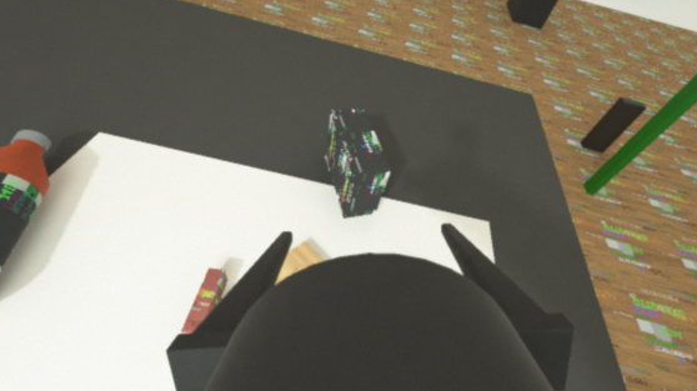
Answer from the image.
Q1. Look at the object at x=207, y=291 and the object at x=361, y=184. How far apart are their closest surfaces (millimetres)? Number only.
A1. 152

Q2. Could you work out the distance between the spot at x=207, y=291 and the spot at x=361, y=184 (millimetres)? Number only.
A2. 191

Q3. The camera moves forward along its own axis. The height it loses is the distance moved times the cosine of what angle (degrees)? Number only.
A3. 39

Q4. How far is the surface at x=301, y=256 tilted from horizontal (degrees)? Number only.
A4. 0

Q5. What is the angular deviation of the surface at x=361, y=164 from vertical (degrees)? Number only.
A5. 89

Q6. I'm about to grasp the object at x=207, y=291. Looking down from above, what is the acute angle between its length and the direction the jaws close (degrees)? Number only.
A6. 83

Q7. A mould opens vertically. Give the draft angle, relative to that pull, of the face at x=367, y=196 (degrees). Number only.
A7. 0

